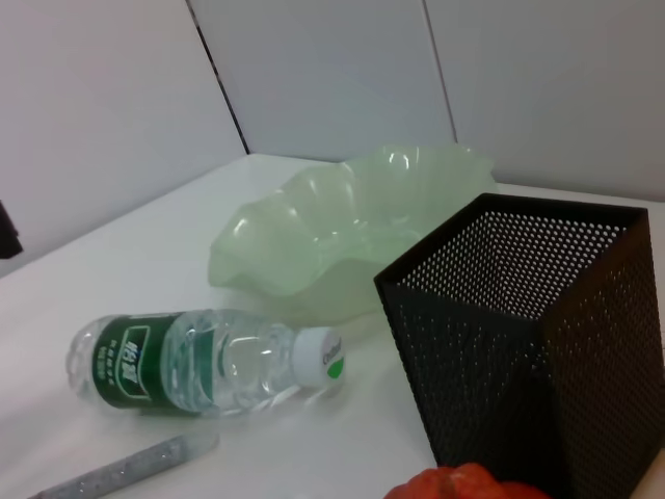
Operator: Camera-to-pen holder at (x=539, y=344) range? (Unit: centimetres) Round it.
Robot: 19 centimetres
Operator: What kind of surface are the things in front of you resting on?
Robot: A white tabletop
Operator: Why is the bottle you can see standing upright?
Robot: It isn't; it's lying on its side.
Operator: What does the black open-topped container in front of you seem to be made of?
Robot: It seems to be made of perforated metal mesh.
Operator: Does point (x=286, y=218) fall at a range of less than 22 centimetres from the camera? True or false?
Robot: false
